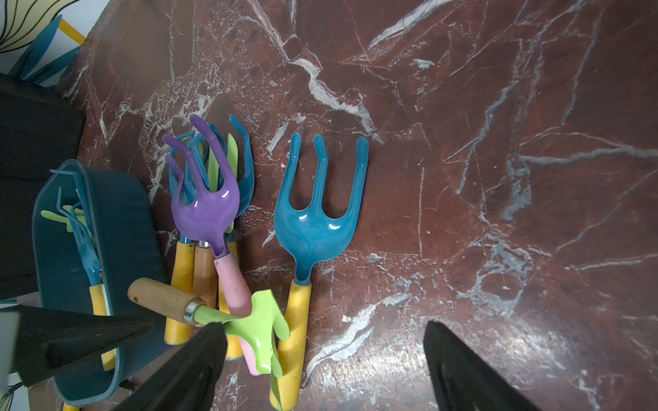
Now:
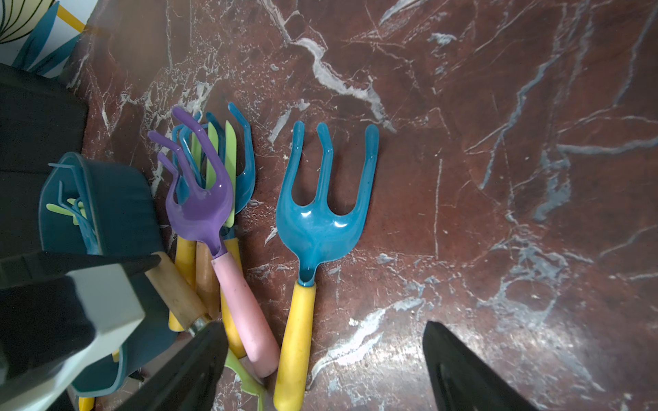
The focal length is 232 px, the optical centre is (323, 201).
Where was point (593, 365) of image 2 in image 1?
[555, 346]
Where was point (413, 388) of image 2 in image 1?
[402, 379]
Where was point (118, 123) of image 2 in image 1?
[116, 132]
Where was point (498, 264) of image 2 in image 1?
[474, 260]
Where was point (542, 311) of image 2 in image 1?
[512, 301]
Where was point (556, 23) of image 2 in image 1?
[514, 54]
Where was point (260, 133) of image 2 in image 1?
[259, 143]
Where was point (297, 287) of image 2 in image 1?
[294, 286]
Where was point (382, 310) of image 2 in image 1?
[373, 306]
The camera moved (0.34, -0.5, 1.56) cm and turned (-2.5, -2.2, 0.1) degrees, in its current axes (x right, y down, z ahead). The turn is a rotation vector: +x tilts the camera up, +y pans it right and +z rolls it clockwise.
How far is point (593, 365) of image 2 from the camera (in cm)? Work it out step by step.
In image 1: (555, 346)
Lens distortion: small, but non-square pixels can throw off triangulation
Depth ≈ 12.1 cm
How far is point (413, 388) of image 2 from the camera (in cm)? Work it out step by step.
In image 1: (402, 379)
Lens distortion: small, but non-square pixels can throw off triangulation
Depth ≈ 16.2 cm
